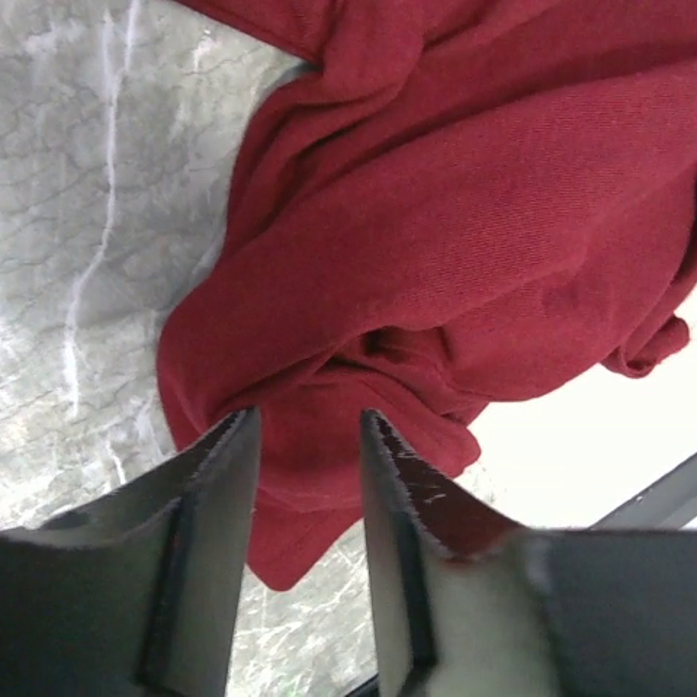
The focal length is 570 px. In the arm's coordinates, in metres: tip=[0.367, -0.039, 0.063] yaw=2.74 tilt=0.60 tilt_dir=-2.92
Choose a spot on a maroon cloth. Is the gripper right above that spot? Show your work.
Maroon cloth: at (482, 206)
Where the gripper would land: (271, 375)
Gap right in the picture ≈ 0.061 m
Gap up in the picture ≈ 0.045 m
Picture right, in the arm's axes = (cos(yaw), sin(yaw)) = (cos(2.74), sin(2.74)) = (-0.920, 0.391)
Picture up, in the arm's axes = (-sin(yaw), cos(yaw)) = (-0.391, -0.920)
Move = gap right * picture right + gap up * picture up = 0.061 * (-0.920, 0.391) + 0.045 * (-0.391, -0.920) = (-0.074, -0.018) m
New position = tip + move = (0.367, -0.039) + (-0.074, -0.018) = (0.293, -0.057) m
Distance to move = sqrt((-0.074)^2 + (-0.018)^2) = 0.076 m
Lined up (within 0.02 m)? 0.076 >= 0.02, so no
